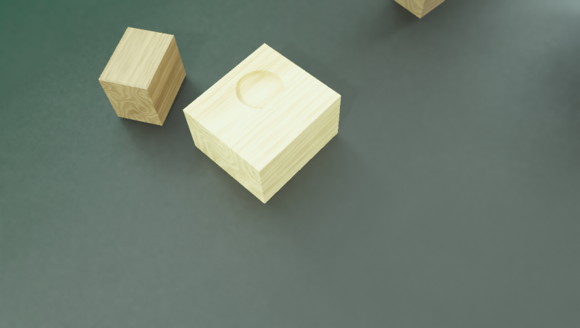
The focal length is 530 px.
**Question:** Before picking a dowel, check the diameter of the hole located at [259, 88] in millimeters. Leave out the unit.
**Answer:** 31

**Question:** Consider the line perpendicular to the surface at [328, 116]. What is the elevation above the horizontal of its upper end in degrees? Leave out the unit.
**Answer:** 0

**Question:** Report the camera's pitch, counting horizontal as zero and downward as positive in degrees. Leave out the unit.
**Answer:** 60

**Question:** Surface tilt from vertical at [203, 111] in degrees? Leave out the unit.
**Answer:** 90

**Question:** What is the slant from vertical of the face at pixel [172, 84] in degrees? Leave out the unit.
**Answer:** 0

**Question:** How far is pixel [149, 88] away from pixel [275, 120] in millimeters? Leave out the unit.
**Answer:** 86

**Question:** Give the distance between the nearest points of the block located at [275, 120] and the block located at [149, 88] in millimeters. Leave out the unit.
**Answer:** 30

